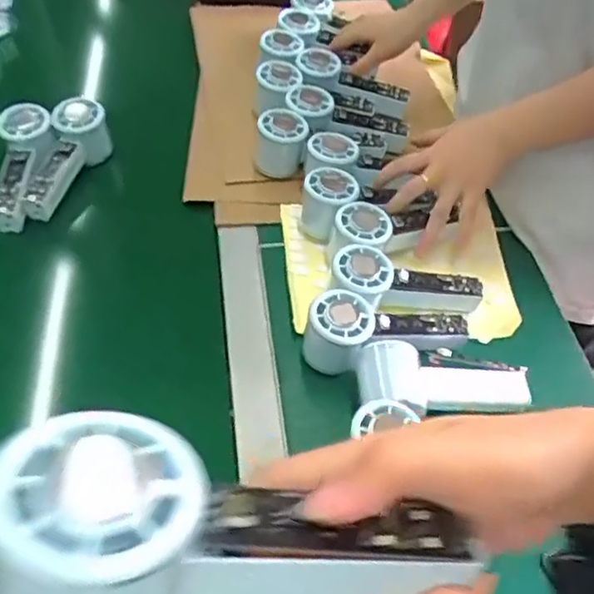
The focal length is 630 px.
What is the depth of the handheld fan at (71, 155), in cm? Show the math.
Edge pixels: (90, 98), (47, 221)
True span ≈ 14.4 cm
Span in the image = √((90 − 47)² + (221 − 98)²) = 130 px
Distance from the camera = focal length × true span / span in the image = 630 × 14.4 / 130 = 69.8 cm
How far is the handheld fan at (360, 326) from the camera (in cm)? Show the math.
Edge pixels: (309, 306), (466, 341)
True span ≈ 14.2 cm
Span in the image = √((466 − 309)² + (341 − 306)²) = 161 px
Distance from the camera = focal length × true span / span in the image = 630 × 14.2 / 161 = 55.6 cm
